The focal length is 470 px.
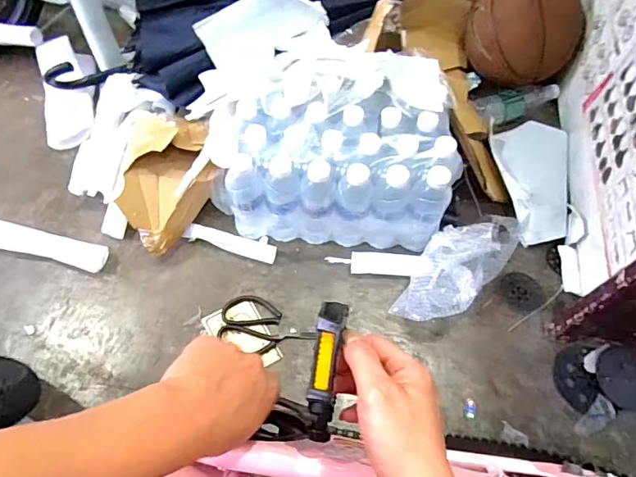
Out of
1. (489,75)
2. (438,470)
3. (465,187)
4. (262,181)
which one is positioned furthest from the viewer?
(489,75)

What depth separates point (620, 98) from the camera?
2.732 feet

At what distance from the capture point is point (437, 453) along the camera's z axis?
1.030 ft

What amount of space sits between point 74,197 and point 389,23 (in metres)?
0.69

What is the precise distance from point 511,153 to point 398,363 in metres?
0.79

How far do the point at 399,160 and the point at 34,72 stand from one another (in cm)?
90.5

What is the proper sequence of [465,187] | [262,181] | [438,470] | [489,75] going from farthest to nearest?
[489,75] > [465,187] > [262,181] > [438,470]

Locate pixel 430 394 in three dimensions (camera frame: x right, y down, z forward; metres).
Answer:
(0.080, 0.112, 0.340)

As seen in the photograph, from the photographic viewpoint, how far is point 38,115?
3.431ft

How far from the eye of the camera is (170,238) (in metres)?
0.85

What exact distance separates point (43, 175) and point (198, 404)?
0.84 meters

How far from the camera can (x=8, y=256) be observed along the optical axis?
0.88 metres

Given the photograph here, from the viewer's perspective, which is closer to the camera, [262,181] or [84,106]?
[262,181]

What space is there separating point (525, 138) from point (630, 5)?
0.28 metres

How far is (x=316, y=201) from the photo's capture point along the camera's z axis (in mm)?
786

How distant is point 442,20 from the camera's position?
116.0cm

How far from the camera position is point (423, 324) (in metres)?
0.84

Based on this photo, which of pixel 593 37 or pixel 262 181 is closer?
pixel 262 181

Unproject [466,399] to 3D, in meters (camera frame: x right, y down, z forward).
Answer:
(0.243, 0.264, 0.779)

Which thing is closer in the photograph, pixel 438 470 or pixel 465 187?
pixel 438 470

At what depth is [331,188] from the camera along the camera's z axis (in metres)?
0.78

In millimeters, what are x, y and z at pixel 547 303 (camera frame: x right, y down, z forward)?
(409, 116, 854)

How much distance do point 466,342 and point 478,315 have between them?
57mm
